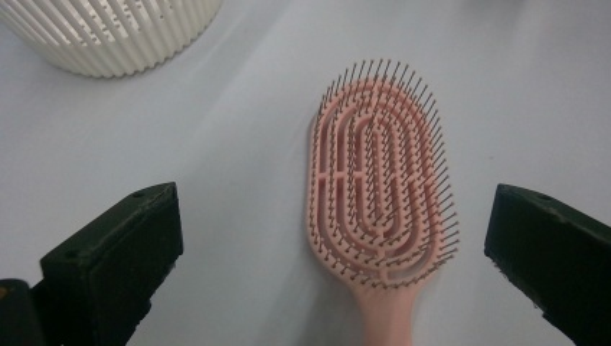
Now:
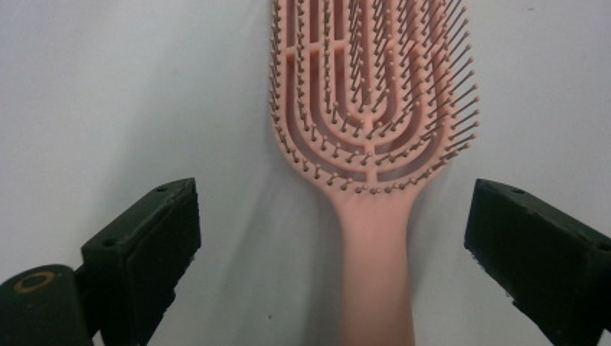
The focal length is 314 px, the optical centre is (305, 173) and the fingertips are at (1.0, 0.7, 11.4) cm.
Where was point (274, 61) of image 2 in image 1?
[309, 181]
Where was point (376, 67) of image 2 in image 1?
[385, 193]
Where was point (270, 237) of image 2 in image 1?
[298, 321]
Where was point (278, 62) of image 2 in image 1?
[312, 183]
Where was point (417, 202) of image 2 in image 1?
[418, 297]
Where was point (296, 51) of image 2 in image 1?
[326, 176]
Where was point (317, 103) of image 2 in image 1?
[342, 216]
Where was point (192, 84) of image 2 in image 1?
[244, 192]
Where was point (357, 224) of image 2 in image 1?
[374, 312]
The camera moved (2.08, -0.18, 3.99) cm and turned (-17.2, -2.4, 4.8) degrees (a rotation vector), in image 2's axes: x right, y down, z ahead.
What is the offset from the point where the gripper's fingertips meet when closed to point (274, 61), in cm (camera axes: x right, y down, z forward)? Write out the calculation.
Match in image 1: (309, 181)
Lens distortion: small
Corrected for the turn = (309, 181) rotated by (17.2, 2.4, -4.8) degrees = (319, 84)
Parallax in x = 319 − 274 = 45 px
Pixels from centre = 319 − 305 = 14 px
Depth = (focal length × move right − pixels from centre × move ahead) ÷ parallax = (314 × 2.08 − 14 × 3.99) ÷ 45 = (653.12 − 55.86) ÷ 45 = 597.26 ÷ 45 = 13.3 cm
Right of the camera = (x − centre x) × depth ÷ focal length = (274 − 305) × 13.3 ÷ 314 = -1.3 cm
Down from the camera = (y − centre y) × depth ÷ focal length = (61 − 173) × 13.3 ÷ 314 = -4.7 cm
Offset = (right, down, depth) − fingertips = (-1.3, -4.7, 13.3) − (1.0, 0.7, 11.4) = (-2.3, -5.4, 1.9) cm
Between the fingers? no
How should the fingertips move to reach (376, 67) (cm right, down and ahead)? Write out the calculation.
Match in image 1: (385, 193)
Lens distortion: small
Corrected for the turn = (385, 193) rotated by (17.2, 2.4, -4.8) degrees = (399, 89)
Parallax in x = 399 − 376 = 23 px
Pixels from centre = 399 − 305 = 94 px
Depth = (focal length × move right − pixels from centre × move ahead) ÷ parallax = (314 × 2.08 − 94 × 3.99) ÷ 23 = (653.12 − 375.06) ÷ 23 = 278.06 ÷ 23 = 12.1 cm
Right of the camera = (x − centre x) × depth ÷ focal length = (376 − 305) × 12.1 ÷ 314 = 2.7 cm
Down from the camera = (y − centre y) × depth ÷ focal length = (67 − 173) × 12.1 ÷ 314 = -4.1 cm
Offset = (right, down, depth) − fingertips = (2.7, -4.1, 12.1) − (1.0, 0.7, 11.4) = (1.7, -4.8, 0.7) cm
Between the fingers? no
